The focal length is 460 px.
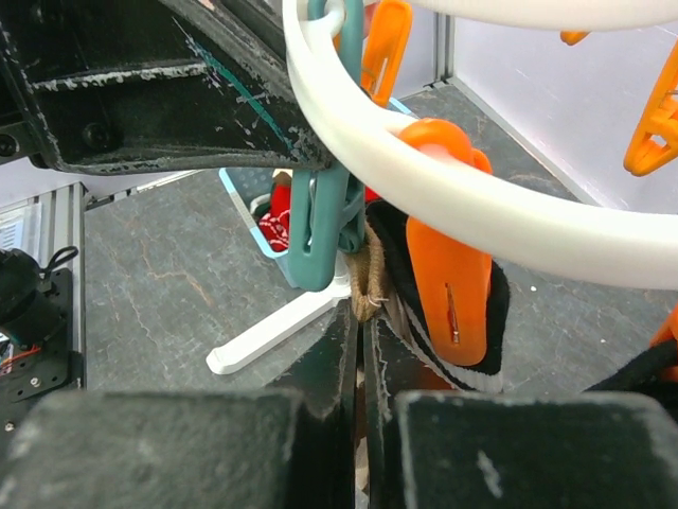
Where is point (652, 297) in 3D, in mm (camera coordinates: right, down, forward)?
(377, 52, 525)

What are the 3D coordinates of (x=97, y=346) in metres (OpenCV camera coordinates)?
(-0.311, 0.119, 0.610)

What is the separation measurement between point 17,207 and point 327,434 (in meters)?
0.955

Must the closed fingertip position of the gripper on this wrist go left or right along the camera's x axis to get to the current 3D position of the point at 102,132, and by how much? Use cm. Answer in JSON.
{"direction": "left", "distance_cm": 7.4}

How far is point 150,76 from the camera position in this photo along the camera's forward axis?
118 mm

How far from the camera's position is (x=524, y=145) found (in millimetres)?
729

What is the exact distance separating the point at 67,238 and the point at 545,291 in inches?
28.25

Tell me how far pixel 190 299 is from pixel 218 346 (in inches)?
3.63

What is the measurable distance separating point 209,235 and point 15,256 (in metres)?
0.240

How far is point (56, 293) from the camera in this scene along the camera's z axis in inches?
26.17

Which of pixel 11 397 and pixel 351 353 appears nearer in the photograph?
pixel 351 353

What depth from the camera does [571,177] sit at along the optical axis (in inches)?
26.11

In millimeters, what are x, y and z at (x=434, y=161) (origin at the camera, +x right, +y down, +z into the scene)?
(15, -14, 69)

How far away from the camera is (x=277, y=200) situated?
2.096 feet

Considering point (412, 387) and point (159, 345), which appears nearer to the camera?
point (412, 387)

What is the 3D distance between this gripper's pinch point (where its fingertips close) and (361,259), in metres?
0.026

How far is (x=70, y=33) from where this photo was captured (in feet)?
0.401

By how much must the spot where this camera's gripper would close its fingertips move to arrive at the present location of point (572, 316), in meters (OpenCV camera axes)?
(0.270, 0.057, 0.377)

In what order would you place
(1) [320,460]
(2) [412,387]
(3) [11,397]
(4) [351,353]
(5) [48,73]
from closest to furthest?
(1) [320,460]
(2) [412,387]
(4) [351,353]
(5) [48,73]
(3) [11,397]

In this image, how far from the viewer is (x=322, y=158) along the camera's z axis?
10.8 centimetres

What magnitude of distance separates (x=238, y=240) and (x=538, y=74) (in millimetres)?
515

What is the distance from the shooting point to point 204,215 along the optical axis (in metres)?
0.736

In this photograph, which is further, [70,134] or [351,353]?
[70,134]

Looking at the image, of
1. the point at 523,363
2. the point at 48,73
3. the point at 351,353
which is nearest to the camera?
the point at 351,353

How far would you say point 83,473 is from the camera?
3.2cm

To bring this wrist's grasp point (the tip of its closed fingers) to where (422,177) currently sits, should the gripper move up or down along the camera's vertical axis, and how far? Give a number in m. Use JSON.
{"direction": "up", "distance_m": 0.029}

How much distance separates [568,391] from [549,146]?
0.400m
